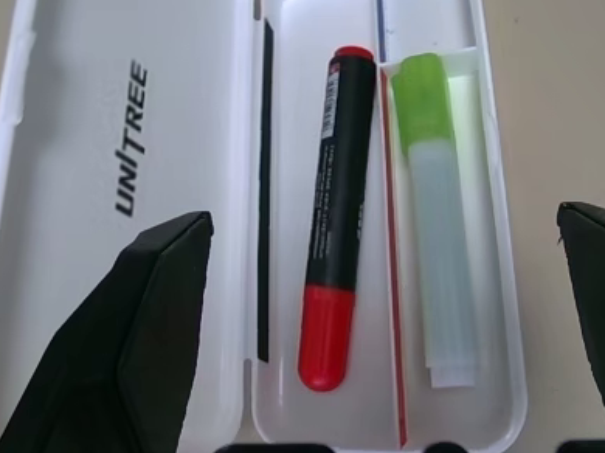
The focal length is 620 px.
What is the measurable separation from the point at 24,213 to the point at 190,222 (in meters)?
0.073

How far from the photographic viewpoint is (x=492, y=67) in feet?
0.745

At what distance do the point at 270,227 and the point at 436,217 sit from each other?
0.207 ft

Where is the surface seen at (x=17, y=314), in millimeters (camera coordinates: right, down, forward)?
(-72, 22, 161)

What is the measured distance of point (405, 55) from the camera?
0.238 m

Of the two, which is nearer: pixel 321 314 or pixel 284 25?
pixel 321 314

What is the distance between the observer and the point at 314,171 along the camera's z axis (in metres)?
0.233

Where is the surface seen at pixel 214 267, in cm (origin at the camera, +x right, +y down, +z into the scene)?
(-3.0, 1.4, 21.8)

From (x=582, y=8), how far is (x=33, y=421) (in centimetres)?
22.7

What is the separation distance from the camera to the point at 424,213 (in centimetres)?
20.5

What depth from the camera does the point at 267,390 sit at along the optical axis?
0.693ft

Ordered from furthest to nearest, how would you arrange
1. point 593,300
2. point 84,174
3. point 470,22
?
1. point 470,22
2. point 84,174
3. point 593,300

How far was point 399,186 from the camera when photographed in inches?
8.70

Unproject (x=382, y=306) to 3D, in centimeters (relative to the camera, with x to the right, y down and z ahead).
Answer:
(2.7, 2.7, 20.9)

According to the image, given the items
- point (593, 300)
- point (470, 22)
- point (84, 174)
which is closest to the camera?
point (593, 300)

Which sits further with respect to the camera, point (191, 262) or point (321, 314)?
point (321, 314)

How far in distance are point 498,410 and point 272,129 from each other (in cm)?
13.3

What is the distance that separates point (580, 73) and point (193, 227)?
0.546ft

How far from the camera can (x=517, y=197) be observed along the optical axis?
21.0 cm

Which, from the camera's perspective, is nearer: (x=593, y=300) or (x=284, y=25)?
(x=593, y=300)

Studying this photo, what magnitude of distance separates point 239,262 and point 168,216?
0.032 metres

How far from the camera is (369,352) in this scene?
0.675 feet

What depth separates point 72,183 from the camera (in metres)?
0.180
